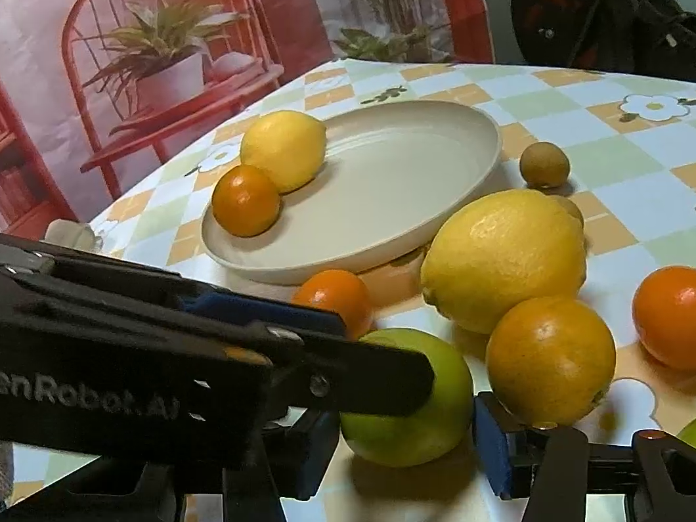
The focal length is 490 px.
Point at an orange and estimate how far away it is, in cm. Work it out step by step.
Position in the image: (245, 199)
Edges: (238, 237), (255, 166)
Apparent span = sqrt((255 - 238)^2 + (237 - 166)^2) = 73 px
True span ≈ 4.6 cm
Distance from the camera = focal length * true span / apparent span = 490 * 4.6 / 73 = 30.9 cm
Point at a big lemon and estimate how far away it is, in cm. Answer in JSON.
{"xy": [503, 261], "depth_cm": 17.1}
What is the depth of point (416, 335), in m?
0.159
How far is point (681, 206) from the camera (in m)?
0.231
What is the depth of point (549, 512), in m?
0.067
